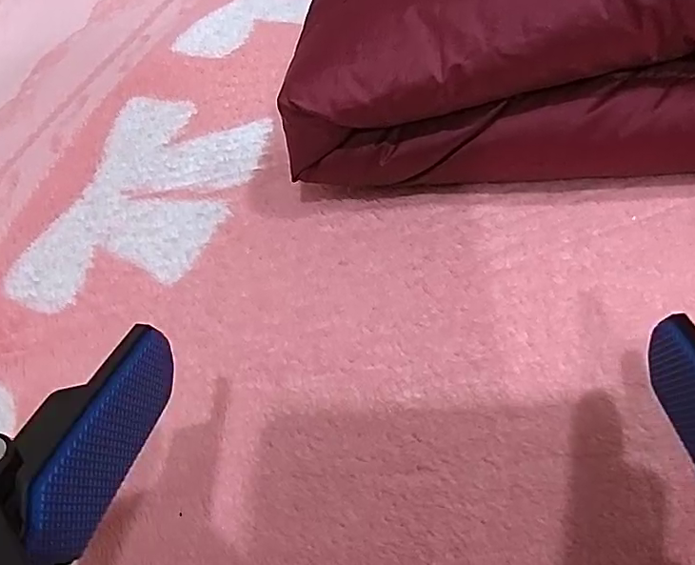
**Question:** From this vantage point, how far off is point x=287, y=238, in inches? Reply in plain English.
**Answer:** From the viewpoint of this photo, point x=287, y=238 is 7 in away.

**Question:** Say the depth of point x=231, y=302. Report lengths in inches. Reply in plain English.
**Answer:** From the look of it, point x=231, y=302 is 7 in from the camera.

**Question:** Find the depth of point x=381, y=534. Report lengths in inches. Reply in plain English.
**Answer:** From the viewpoint of this photo, point x=381, y=534 is 5 in away.

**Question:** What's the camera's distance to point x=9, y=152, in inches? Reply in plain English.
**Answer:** Point x=9, y=152 sits 11 in from the camera.

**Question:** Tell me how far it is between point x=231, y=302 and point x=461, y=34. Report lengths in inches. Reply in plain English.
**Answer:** From point x=231, y=302 to point x=461, y=34 it is 4 in.

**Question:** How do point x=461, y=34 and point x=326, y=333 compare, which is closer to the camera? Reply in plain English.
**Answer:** Of point x=461, y=34 and point x=326, y=333, the camera is closer to point x=461, y=34.

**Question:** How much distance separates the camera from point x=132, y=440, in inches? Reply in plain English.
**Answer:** The camera is separated from point x=132, y=440 by 4 in.

